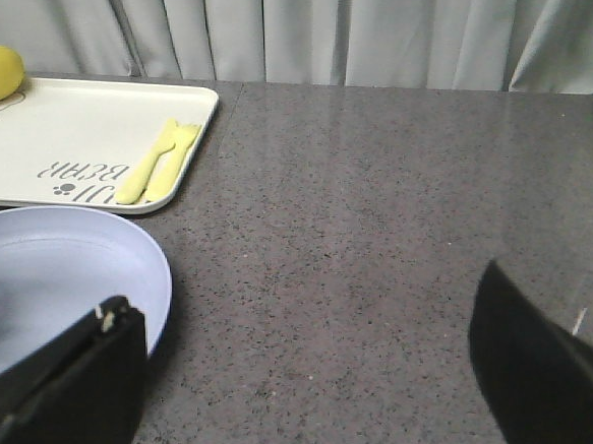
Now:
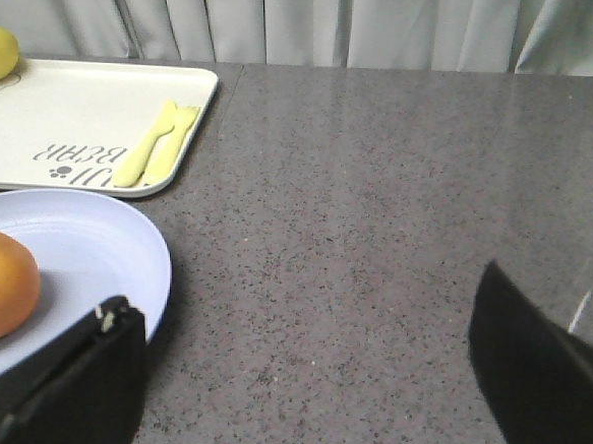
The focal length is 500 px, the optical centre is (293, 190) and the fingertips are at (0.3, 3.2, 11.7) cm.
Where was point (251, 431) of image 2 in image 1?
out of view
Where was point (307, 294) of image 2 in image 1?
[305, 309]
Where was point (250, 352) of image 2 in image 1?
[249, 366]
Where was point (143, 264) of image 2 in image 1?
[144, 280]
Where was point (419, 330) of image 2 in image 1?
[415, 345]
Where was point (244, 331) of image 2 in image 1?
[243, 346]
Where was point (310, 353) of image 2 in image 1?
[308, 367]
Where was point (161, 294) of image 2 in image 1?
[162, 310]
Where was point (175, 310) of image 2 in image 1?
[175, 325]
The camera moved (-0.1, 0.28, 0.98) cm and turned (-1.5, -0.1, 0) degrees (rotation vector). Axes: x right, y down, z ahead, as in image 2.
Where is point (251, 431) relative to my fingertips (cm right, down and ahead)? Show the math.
Match in image 1: out of view, so can't triangulate
Depth: about 27.7 cm
Right of the camera: about -2.3 cm
Down from the camera: about 13.2 cm
From the fingertips = (right, down, depth) - fingertips = (-2.3, 13.2, 27.7) - (0.3, 3.2, 11.7) = (-2.6, 10.0, 16.0) cm
If I closed now, would that point be between the fingertips? no
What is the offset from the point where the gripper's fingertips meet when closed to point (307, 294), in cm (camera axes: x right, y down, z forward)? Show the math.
Match in image 1: (305, 309)
Lens distortion: small
Corrected for the turn = (305, 309) rotated by (1.5, 0.1, 0) degrees = (306, 295)
Shift in x = 306 - 307 = -1 px, too small to triangulate
Depth: about 35.6 cm
Right of the camera = (x - centre x) * depth / focal length = (307 - 293) * 35.6 / 500 = 1.0 cm
Down from the camera = (y - centre y) * depth / focal length = (294 - 190) * 35.6 / 500 = 7.4 cm
From the fingertips = (right, down, depth) - fingertips = (1.0, 7.4, 35.6) - (0.3, 3.2, 11.7) = (0.7, 4.2, 23.9) cm
If I closed now, would that point be between the fingertips? no
